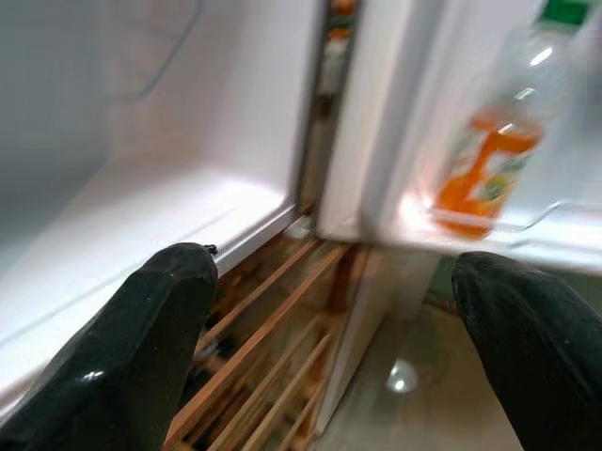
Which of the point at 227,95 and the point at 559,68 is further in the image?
the point at 227,95

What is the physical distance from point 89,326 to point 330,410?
810 mm

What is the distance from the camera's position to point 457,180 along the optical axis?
30.9 cm

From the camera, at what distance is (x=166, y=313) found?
6.8 cm

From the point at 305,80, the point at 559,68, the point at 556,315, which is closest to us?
the point at 556,315

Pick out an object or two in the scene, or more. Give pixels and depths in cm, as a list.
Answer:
- bottle (484, 141): 28.7 cm

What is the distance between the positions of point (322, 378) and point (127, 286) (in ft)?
2.25

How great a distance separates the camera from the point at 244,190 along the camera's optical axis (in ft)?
1.25

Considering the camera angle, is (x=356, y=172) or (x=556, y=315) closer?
(x=556, y=315)

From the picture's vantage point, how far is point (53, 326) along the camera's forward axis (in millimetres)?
217

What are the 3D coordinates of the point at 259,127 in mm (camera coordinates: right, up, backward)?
(-48, 99, -380)

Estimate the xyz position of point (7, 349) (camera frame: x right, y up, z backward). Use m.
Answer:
(-0.160, -0.066, -0.201)

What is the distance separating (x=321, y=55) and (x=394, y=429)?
85.5cm

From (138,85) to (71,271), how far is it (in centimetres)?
23.7

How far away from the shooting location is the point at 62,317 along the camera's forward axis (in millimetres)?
224

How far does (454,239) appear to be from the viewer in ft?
1.05

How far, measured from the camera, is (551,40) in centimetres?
25.0

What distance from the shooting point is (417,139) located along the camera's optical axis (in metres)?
0.28
